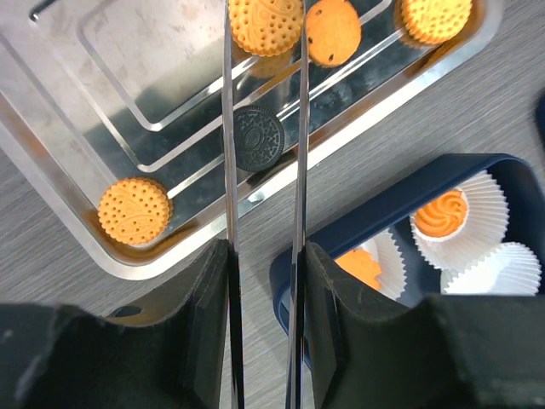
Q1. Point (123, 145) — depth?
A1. 9.4 inches.

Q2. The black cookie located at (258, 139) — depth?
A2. 9.2 inches.

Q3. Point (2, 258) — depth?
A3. 9.7 inches.

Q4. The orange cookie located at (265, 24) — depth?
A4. 8.7 inches.

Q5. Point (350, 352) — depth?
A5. 2.4 inches.

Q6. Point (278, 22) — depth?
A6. 8.7 inches.

